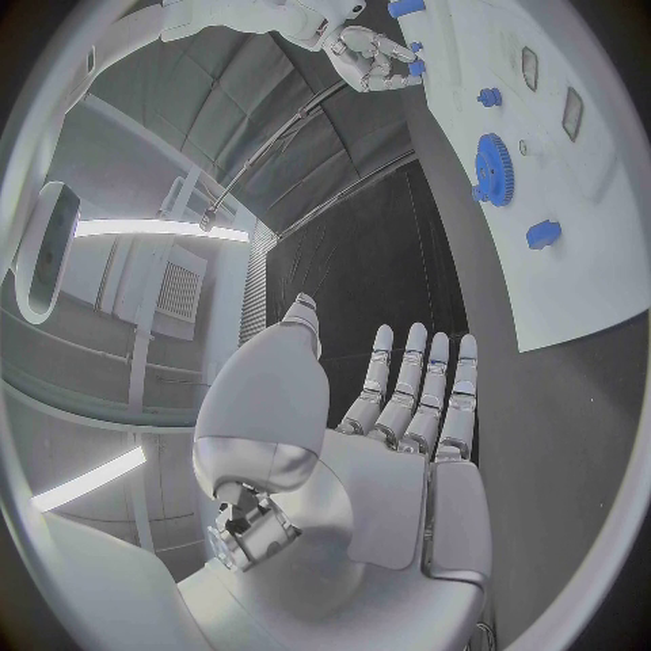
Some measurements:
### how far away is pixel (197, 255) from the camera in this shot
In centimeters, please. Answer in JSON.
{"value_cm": 196.7}

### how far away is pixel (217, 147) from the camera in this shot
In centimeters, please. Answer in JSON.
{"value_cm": 83.6}

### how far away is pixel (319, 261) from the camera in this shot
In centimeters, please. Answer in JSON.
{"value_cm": 110.8}

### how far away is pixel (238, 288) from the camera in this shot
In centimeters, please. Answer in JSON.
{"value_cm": 203.2}

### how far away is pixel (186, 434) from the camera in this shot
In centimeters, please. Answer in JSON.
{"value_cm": 158.8}

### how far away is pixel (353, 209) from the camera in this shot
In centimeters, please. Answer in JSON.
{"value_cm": 94.9}

